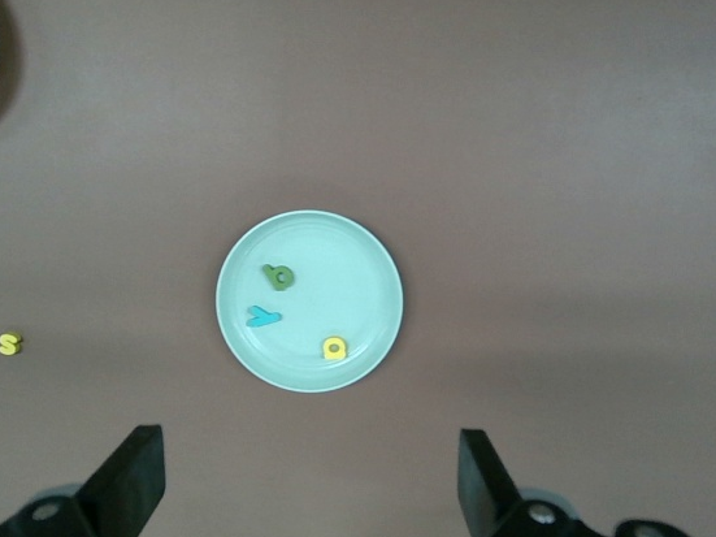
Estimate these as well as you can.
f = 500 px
Camera distance of the pale mint-green plate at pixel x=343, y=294? No need to be exact. Reply in plain English.

Around 55 centimetres.

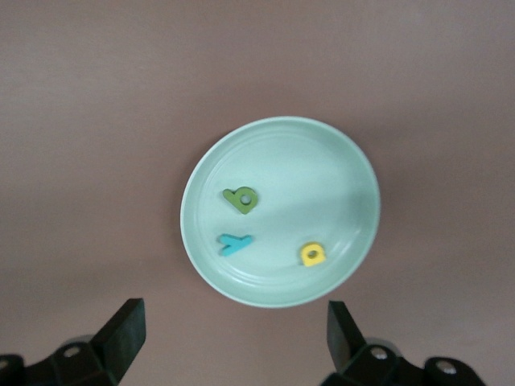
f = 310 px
Camera distance of the pale mint-green plate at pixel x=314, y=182? No need to be exact. Reply in plain English.

Around 32 centimetres.

